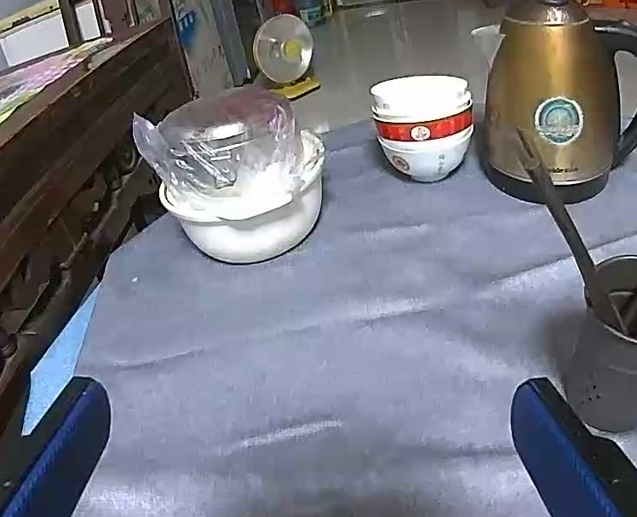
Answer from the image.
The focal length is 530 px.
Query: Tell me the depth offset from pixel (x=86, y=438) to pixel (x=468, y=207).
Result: 46.3 centimetres behind.
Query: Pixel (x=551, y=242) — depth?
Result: I'd say 49.0 centimetres.
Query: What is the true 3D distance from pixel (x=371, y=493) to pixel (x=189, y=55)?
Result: They're about 211.5 centimetres apart.
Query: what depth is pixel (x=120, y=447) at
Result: Maybe 38.7 centimetres.
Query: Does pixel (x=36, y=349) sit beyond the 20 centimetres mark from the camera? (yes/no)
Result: yes
